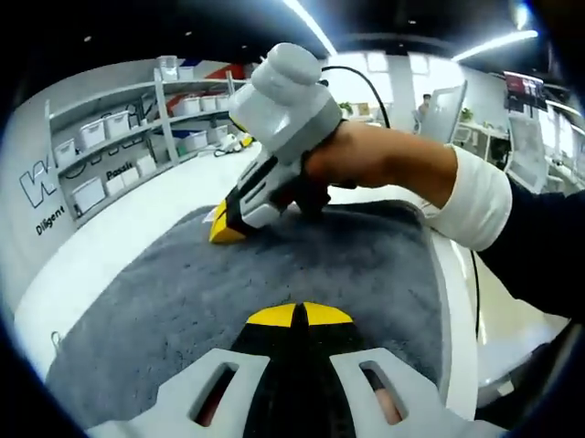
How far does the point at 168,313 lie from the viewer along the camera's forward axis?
123 mm

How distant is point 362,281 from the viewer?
0.434 feet

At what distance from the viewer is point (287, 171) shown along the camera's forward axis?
15.6cm

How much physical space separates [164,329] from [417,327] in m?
0.19

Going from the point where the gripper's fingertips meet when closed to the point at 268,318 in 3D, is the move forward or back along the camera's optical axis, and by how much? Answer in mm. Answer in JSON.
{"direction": "back", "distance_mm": 32}

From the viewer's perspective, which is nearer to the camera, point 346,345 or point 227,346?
point 346,345

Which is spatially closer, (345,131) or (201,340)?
(201,340)

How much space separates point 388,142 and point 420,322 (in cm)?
13.9

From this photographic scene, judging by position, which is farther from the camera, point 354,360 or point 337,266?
point 337,266

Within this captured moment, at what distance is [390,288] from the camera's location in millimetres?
122

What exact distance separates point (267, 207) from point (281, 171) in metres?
0.03

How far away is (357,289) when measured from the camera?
0.419 ft

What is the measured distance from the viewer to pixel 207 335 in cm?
10.8

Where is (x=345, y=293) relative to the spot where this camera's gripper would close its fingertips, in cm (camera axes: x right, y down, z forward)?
(3.8, 0.3, 0.3)

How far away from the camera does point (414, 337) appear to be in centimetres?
8.7

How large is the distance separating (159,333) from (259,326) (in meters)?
0.10

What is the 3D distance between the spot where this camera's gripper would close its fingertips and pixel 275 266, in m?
0.04

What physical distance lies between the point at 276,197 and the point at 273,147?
0.04 meters

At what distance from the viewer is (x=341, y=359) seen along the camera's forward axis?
0.06m

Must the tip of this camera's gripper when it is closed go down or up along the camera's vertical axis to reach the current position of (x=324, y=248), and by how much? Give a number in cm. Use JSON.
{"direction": "up", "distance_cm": 2.4}

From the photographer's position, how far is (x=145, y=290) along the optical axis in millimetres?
142

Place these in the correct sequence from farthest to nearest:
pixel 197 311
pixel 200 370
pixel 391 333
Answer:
pixel 197 311 → pixel 391 333 → pixel 200 370

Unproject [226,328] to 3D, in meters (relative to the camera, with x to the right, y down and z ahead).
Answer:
(-0.048, 0.077, 0.112)

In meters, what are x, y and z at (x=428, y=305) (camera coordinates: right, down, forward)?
(0.093, 0.061, 0.102)

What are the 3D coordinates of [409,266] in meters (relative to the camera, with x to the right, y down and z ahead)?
(0.091, 0.039, 0.132)

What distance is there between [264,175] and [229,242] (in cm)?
7.9

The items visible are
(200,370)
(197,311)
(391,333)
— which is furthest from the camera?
(197,311)
